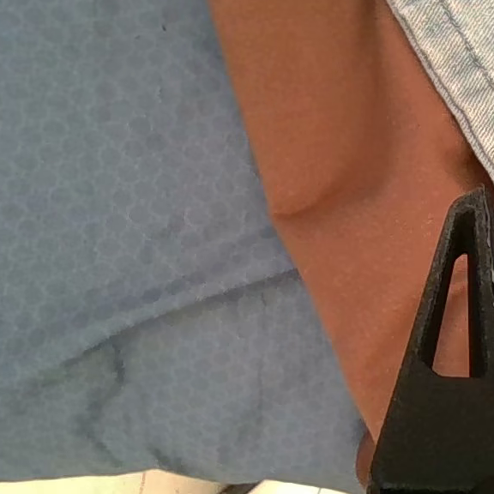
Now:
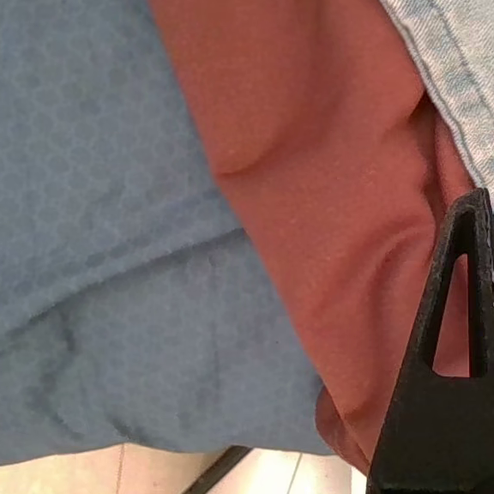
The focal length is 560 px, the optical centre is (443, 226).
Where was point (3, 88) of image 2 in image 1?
[74, 121]
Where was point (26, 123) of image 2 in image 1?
[93, 155]
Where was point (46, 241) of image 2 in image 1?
[105, 273]
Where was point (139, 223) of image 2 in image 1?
[195, 259]
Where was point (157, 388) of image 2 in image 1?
[200, 423]
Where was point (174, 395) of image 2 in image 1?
[216, 431]
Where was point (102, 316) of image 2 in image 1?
[153, 349]
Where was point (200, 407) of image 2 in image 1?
[241, 444]
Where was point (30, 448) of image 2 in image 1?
[71, 472]
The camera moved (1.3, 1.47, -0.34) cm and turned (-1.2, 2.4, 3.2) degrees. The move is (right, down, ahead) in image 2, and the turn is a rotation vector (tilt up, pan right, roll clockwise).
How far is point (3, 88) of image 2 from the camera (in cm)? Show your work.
Same point in image 1: (74, 121)
Lens distortion: too large to triangulate
Estimated depth ≈ 19.5 cm
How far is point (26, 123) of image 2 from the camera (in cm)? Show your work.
Same point in image 1: (93, 155)
Lens distortion: too large to triangulate
Estimated depth ≈ 19.8 cm
